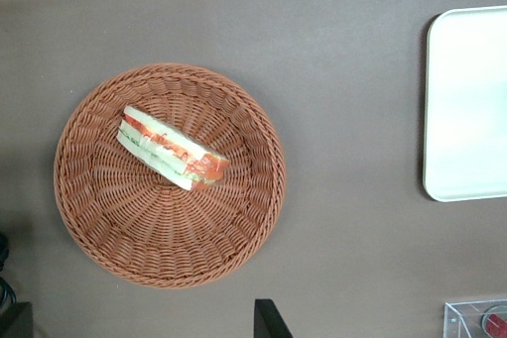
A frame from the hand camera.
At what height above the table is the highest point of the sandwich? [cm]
13.5
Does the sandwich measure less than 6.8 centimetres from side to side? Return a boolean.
True
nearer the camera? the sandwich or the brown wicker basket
sandwich
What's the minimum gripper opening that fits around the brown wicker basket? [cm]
29.0
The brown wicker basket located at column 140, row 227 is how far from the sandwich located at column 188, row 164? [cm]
17.7
